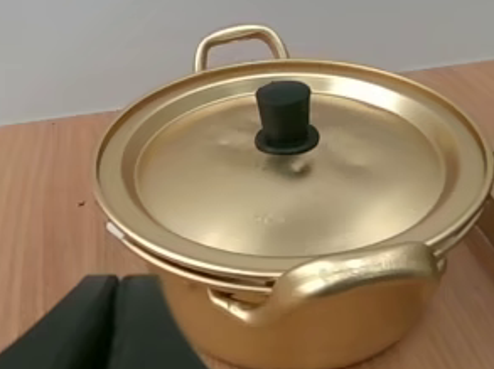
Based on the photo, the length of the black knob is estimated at 3.1 cm.
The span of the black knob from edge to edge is 2.1 cm.
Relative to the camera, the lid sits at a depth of 27.4 cm.
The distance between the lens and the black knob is 27.9 cm.
